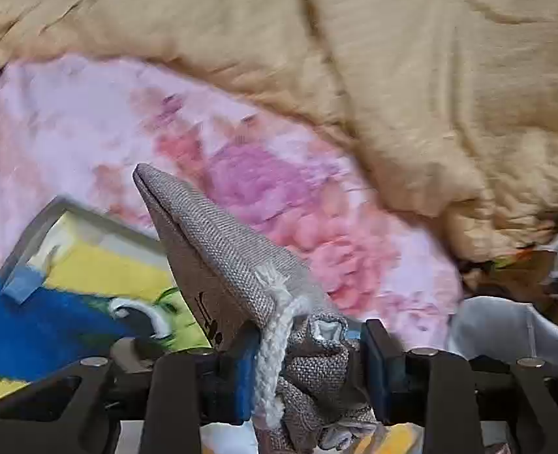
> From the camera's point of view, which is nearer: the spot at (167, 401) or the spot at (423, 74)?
spot at (167, 401)
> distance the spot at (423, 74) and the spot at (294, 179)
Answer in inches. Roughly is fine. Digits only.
15
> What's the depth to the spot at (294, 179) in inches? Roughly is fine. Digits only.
22
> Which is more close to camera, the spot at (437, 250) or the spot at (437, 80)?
spot at (437, 250)
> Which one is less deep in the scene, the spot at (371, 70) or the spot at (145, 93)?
spot at (145, 93)
